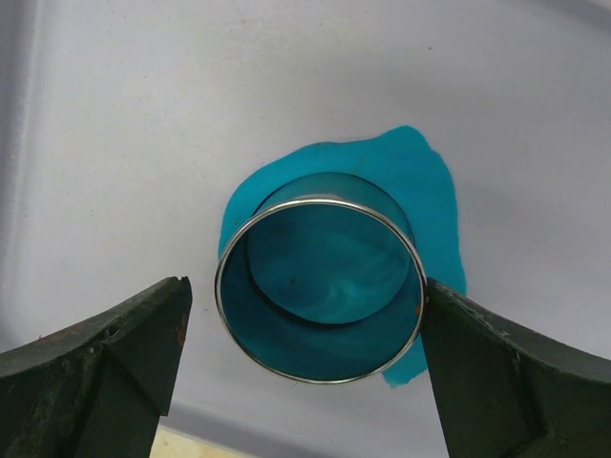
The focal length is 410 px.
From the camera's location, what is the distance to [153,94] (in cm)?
15.4

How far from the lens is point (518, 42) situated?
0.458ft

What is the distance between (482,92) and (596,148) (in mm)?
48

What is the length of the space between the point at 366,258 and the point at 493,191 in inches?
2.16

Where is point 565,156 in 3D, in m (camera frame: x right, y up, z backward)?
(0.097, 0.027, -0.151)

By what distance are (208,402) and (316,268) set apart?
9.1 cm

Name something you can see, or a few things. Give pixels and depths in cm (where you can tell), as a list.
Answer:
- dough [435,205]: 15.9 cm
- mat [96,143]: 16.2 cm
- ring [316,361]

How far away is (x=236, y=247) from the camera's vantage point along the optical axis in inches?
6.14

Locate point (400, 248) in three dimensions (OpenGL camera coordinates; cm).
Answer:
(3.7, -0.8, -16.0)

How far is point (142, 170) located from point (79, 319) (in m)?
0.080

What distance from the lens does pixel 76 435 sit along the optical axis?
0.079 metres

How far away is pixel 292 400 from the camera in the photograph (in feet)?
0.640

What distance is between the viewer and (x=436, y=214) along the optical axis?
0.160 m

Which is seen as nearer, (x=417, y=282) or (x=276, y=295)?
(x=417, y=282)

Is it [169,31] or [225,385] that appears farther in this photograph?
[225,385]

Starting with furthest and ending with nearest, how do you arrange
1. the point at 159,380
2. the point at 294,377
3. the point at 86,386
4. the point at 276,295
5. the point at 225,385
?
the point at 225,385
the point at 276,295
the point at 294,377
the point at 159,380
the point at 86,386

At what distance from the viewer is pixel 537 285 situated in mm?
168

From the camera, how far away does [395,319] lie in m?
0.157
